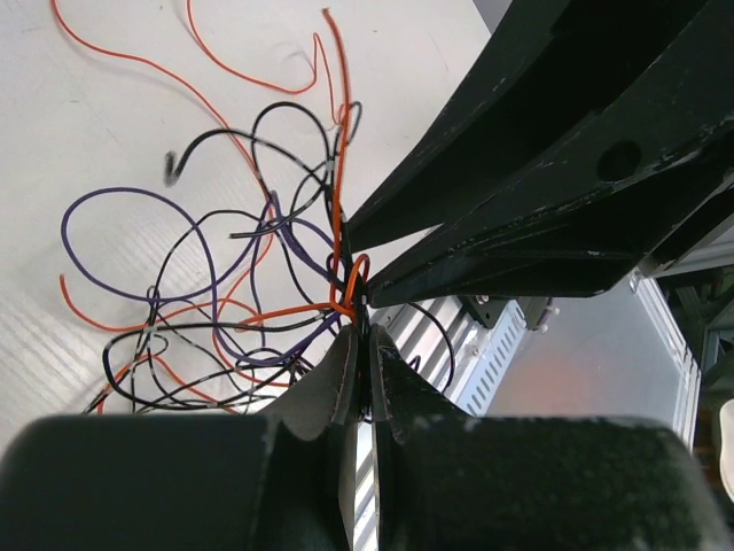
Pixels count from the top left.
Input: Depth reading at the point at [266, 109]? Use a full sentence.
Output: The estimated depth of the point at [266, 109] from the camera is 34.4 centimeters.
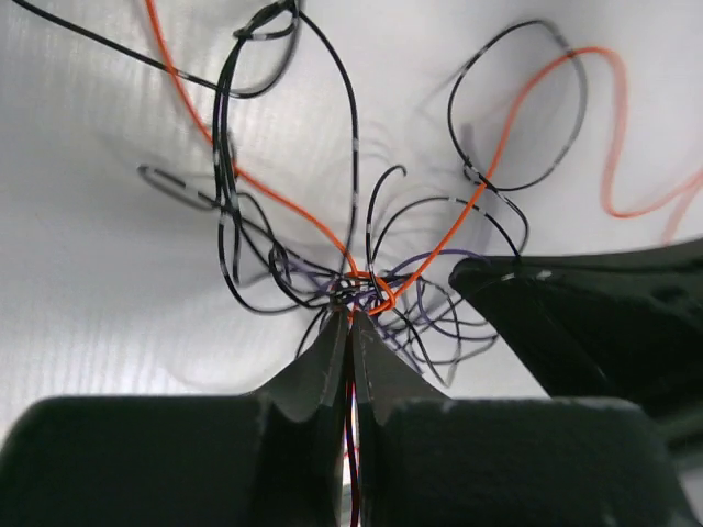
Input: Depth reading at the point at [626, 86]? Use a full sentence.
Output: The estimated depth of the point at [626, 86] from the camera is 22.5 centimeters.
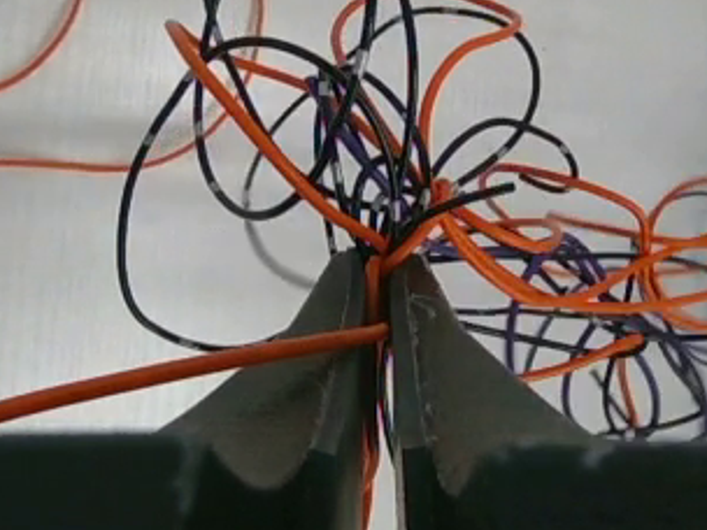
Input: Depth reading at the point at [22, 147]? Use a full sentence.
Output: The estimated depth of the point at [22, 147] from the camera is 25.8 centimeters.
